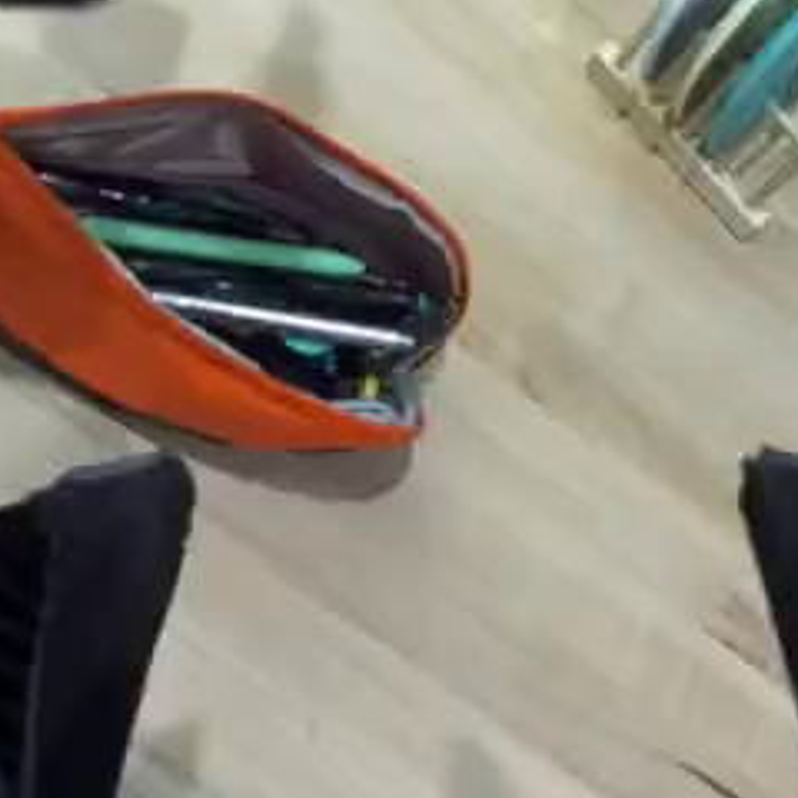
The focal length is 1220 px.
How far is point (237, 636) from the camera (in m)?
0.494
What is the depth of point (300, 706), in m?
0.493
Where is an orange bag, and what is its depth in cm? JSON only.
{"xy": [4, 264], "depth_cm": 45.3}
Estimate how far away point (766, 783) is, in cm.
55.1
